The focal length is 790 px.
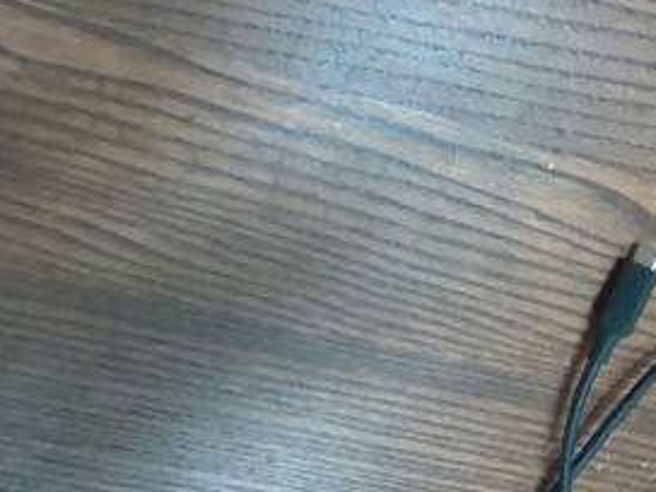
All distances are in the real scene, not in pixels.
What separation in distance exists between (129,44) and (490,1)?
0.105 m

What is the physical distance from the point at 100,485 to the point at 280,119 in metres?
0.122

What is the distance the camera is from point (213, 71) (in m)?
0.222

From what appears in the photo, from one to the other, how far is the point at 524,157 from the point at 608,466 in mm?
112

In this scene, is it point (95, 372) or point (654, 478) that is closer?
point (95, 372)

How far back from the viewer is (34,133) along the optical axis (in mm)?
220

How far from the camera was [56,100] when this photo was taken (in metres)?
0.219

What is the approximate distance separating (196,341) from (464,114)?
0.105 m

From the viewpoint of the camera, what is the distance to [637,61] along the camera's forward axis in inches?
9.30

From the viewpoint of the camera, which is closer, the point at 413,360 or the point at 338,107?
the point at 338,107

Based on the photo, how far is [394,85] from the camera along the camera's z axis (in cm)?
22.9

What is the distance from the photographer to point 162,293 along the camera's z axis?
23.4 centimetres

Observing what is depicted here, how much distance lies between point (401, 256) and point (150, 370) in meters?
0.082

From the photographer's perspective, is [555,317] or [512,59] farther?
[555,317]

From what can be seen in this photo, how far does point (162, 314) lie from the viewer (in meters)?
0.236

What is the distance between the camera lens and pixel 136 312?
9.24 inches

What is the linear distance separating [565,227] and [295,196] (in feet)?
0.283

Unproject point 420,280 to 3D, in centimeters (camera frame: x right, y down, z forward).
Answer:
(2.9, 1.1, 24.3)

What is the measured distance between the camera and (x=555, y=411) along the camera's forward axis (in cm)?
25.9

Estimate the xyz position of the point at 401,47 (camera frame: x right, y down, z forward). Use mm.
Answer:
(22, -59, 227)

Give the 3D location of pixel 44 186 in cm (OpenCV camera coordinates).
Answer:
(-7.8, -1.7, 22.4)

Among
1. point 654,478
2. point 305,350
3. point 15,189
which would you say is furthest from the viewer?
point 654,478

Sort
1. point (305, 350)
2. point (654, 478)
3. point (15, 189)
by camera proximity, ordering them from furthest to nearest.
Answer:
point (654, 478)
point (305, 350)
point (15, 189)
